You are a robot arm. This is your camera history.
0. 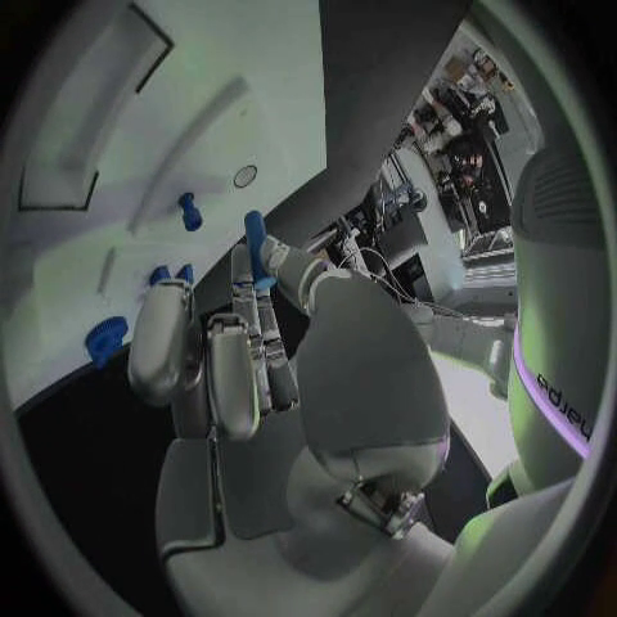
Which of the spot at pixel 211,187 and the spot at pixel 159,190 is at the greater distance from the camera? The spot at pixel 211,187.
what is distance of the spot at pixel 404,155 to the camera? 85.7 inches.
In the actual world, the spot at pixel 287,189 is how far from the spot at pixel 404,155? 127.4 inches.
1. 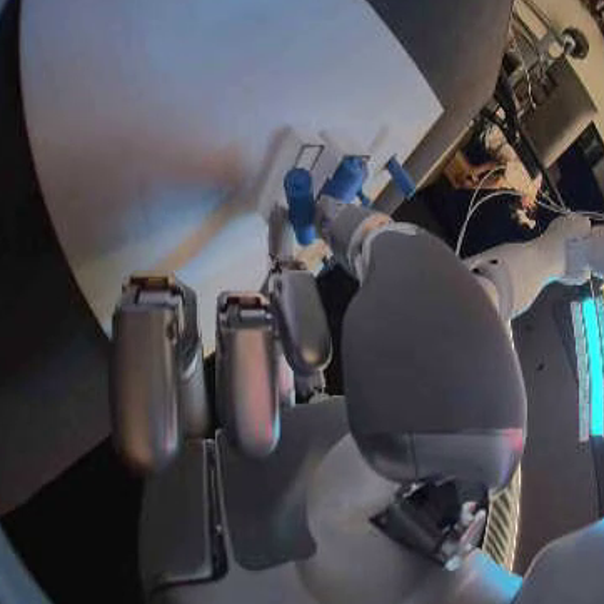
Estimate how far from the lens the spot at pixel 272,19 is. 2.1 inches.
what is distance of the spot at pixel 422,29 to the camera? 3.4 inches.
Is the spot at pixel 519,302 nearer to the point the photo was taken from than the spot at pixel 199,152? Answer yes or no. No.
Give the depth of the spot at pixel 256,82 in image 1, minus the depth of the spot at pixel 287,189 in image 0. -5.0 inches.
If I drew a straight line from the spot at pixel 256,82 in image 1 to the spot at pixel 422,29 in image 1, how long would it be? 4.8 inches.
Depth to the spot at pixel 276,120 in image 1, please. 3.7 inches.
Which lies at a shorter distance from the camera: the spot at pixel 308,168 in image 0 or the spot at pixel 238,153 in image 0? The spot at pixel 238,153 in image 0.
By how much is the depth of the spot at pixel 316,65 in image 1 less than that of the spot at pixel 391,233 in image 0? 53.5 inches.
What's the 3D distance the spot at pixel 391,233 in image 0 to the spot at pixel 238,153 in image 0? 65.3 inches.
